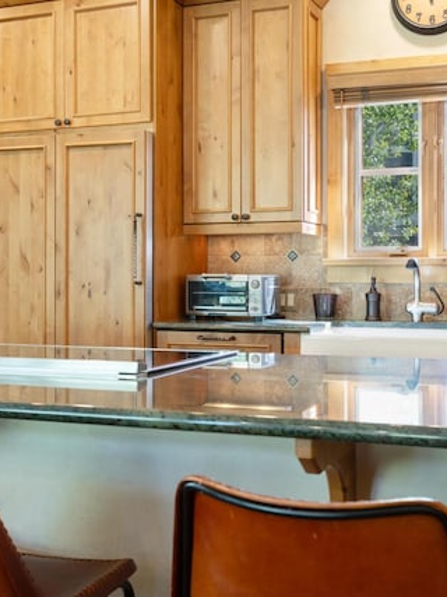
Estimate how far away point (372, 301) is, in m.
4.230
